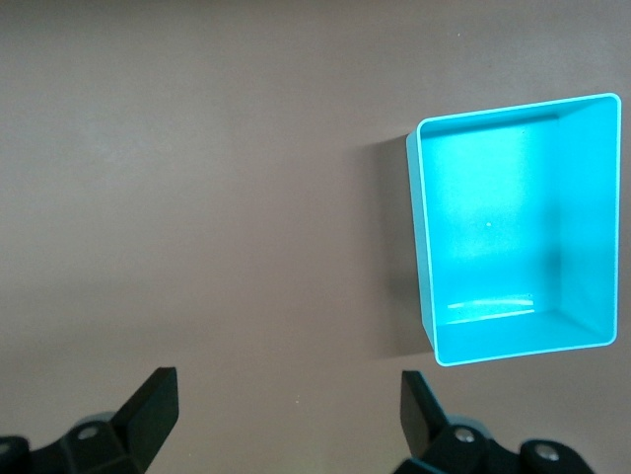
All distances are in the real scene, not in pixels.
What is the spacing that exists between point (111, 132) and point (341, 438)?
1.986 ft

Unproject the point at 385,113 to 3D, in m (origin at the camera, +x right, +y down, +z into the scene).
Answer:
(0.095, -0.179, 0.543)

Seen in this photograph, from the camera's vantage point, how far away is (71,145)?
1.803 ft

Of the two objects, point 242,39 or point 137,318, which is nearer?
point 242,39

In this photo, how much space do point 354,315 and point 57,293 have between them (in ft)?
1.532

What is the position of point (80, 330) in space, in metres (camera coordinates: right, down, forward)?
(-0.380, 0.147, 0.605)

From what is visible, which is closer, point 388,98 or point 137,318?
point 388,98

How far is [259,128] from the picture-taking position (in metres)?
0.547

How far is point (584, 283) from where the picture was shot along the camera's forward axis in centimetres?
55.3

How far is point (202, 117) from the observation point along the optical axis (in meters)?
0.543

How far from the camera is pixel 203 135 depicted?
0.548 meters

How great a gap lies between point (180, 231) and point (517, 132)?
0.515 metres

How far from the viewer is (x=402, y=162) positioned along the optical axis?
0.557 metres

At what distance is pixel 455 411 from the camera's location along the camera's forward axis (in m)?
0.636

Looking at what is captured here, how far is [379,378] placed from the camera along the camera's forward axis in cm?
62.4

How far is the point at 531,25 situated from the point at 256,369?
2.134 feet

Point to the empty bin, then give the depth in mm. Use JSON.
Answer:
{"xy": [421, 248], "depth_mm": 535}

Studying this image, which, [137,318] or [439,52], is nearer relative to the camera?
[439,52]
